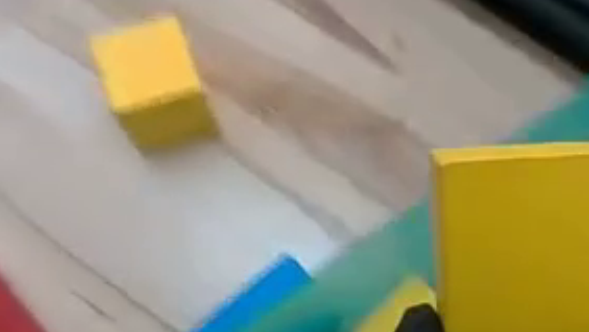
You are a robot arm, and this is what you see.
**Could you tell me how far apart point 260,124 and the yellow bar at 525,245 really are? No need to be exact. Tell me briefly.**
Just about 19 cm.

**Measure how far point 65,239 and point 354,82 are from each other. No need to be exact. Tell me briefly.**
Best guess: 12 cm.

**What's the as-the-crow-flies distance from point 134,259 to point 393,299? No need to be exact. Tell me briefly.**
9 cm or so.

